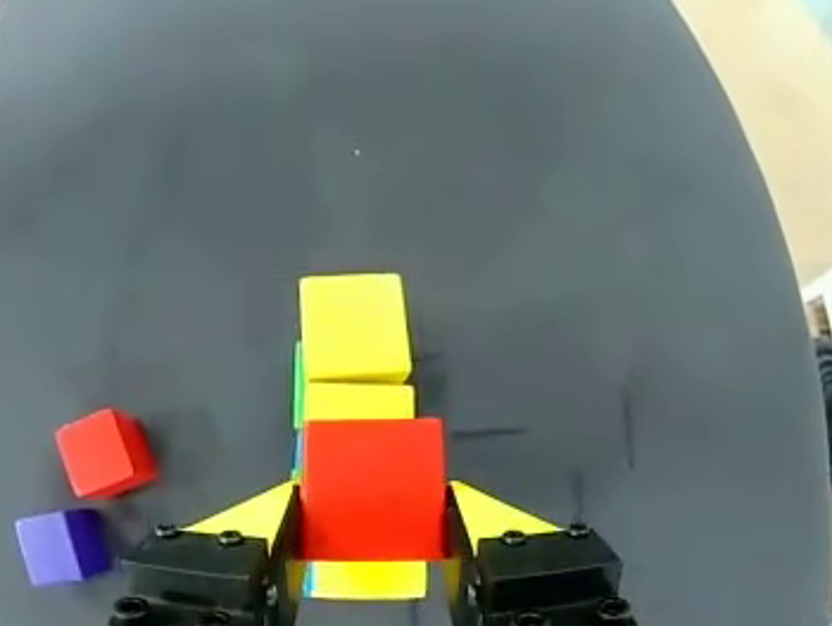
Would moving the purple cube located at 60,543 a bit to the left, as the camera sees it, bring it sideways closer to the placed yellow cube located at 324,401? -> no
A shout from the camera bounces off each object. Which of the red cube located at 372,477 or the purple cube located at 60,543 sends its echo back quicker? -> the red cube
For a loop over y counting up from 0 in top-left-origin pixel coordinates, which is reached first, the purple cube located at 60,543 or the placed yellow cube located at 324,401? -> the placed yellow cube
Splitting the image with a vertical line between the red cube located at 372,477 and the purple cube located at 60,543, is the purple cube located at 60,543 in the right or left part? -> left
Does `assert z(the purple cube located at 60,543) <= z(the red cube located at 372,477)` pass, with z the distance along the camera's optical axis? -> no
Measuring in pixels up from the bottom edge of the photo, is the placed yellow cube located at 324,401 at a greater height than the purple cube located at 60,543? -> yes
